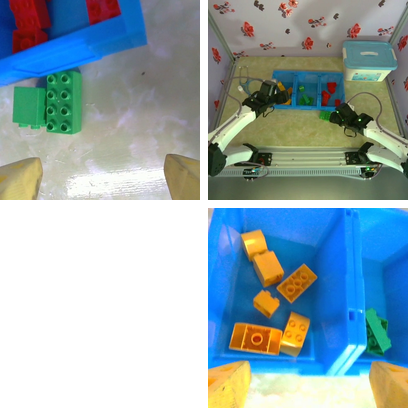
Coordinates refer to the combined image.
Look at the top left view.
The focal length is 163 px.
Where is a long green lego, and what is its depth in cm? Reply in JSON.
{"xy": [64, 102], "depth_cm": 16.4}
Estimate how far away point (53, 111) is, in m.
0.163
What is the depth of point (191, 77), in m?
0.145
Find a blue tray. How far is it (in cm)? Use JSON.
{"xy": [69, 46], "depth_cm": 12.7}
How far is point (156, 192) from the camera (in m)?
0.154
